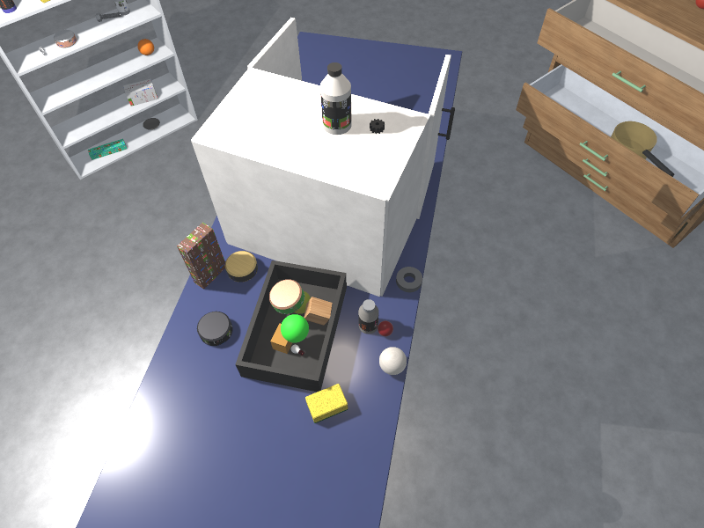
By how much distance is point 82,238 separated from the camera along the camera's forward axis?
100.80 inches

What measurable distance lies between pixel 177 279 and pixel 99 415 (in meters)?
0.642

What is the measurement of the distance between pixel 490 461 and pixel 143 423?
1.261 metres

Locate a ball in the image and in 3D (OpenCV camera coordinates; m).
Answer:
(294,328), at (-0.136, 0.153, 1.289)

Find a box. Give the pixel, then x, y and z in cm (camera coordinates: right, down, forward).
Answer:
[202,255], at (-38.0, -2.1, 139.5)

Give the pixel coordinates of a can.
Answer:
[241,266]

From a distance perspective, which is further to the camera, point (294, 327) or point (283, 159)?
point (294, 327)

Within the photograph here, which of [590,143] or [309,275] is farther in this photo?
[590,143]

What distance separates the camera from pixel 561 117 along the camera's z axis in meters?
2.302

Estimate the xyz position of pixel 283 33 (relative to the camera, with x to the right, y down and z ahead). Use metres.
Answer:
(-0.182, -0.616, 1.463)

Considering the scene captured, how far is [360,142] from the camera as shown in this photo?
4.021 feet

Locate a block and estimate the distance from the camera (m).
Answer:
[318, 311], 1.346 m

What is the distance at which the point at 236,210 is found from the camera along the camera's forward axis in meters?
1.397

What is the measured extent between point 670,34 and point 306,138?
165.5 cm

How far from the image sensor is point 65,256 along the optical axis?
250.6 centimetres

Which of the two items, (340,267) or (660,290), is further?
(660,290)

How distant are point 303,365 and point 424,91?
1.093m

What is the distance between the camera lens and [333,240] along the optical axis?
132.8cm

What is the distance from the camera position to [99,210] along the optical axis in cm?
265.3

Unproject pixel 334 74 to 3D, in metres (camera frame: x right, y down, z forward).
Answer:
(-0.035, -0.390, 1.125)

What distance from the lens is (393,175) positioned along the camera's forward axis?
1.169 meters
